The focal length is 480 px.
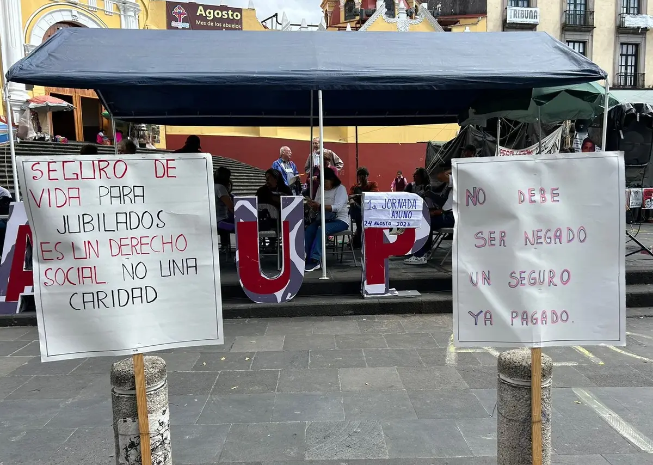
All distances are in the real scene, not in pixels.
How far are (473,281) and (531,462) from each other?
2.92 feet

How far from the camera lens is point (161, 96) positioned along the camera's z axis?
7293 mm

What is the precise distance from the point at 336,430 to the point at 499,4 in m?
29.1

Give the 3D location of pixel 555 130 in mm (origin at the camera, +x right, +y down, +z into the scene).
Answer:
(5458, -2421, 11352)

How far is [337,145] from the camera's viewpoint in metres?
19.0

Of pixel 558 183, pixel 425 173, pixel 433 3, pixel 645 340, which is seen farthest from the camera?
pixel 433 3

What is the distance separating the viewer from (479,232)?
2332 millimetres

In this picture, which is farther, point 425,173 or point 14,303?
point 425,173

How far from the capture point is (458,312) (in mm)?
2354

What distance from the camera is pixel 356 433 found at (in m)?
3.01

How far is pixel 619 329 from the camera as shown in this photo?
2.32 metres

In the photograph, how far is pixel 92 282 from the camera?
2.23m

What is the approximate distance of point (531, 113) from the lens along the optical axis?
22.8 ft

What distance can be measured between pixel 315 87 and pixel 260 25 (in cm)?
1756

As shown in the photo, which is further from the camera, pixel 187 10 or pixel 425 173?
pixel 187 10

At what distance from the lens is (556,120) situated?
702 cm

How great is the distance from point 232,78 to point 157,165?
10.9 feet

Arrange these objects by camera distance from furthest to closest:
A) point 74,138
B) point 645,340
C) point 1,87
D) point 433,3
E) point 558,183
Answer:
point 433,3
point 74,138
point 1,87
point 645,340
point 558,183

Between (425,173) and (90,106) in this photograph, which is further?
(90,106)

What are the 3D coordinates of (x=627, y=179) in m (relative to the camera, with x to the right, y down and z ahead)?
(5.52, -0.97, 8.74)

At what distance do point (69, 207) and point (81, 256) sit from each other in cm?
23

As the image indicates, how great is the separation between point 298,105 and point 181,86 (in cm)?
297

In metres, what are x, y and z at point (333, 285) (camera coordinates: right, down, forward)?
(0.09, 0.66, 5.97)
